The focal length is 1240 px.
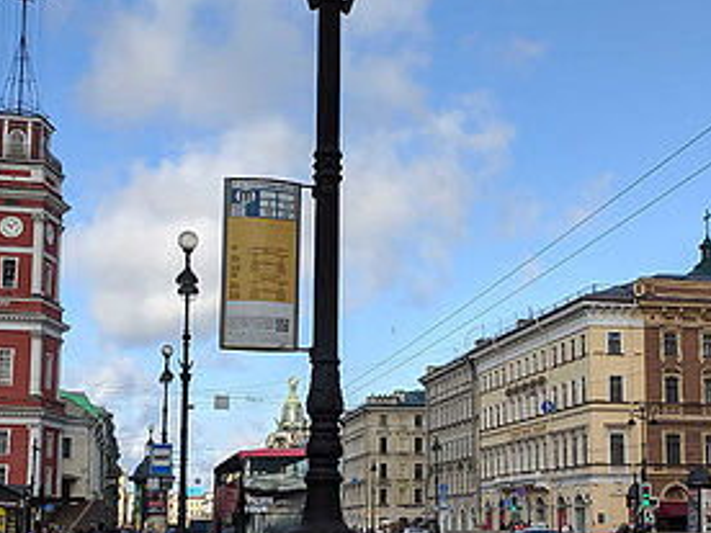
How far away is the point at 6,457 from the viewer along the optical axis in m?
75.7

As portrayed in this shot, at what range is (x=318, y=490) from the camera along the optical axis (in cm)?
903

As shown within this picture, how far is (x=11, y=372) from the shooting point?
76.5m

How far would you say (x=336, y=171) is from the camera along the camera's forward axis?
9527 mm

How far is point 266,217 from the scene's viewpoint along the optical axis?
10.3 m

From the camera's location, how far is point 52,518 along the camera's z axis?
253 ft

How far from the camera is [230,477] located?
113ft

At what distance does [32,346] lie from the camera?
7715cm

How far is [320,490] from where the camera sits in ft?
29.6
